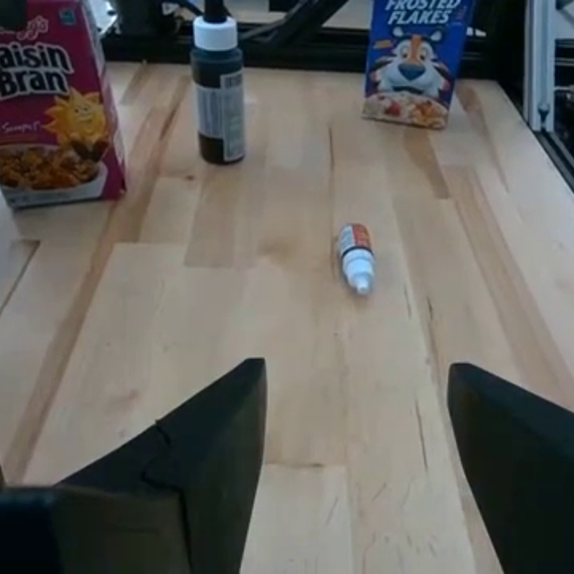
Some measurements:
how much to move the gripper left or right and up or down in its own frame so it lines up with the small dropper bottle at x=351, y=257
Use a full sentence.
To line the gripper up with the small dropper bottle at x=351, y=257 in its own frame, it should move 0.4 inches right and 1.0 inches down.

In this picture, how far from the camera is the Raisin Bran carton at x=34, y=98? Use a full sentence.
From the lens, the Raisin Bran carton at x=34, y=98 is about 11.3 inches away.

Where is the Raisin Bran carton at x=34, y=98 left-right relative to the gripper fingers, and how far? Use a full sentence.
The off-center distance of the Raisin Bran carton at x=34, y=98 from the gripper centerline is 6.6 inches left.

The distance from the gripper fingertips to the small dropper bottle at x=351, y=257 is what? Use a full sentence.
The distance separating the small dropper bottle at x=351, y=257 from the fingertips is 7.4 inches.

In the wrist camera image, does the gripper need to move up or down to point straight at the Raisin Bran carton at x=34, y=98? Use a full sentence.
In the wrist camera image, pointing straight at the Raisin Bran carton at x=34, y=98 requires the gripper to move up.

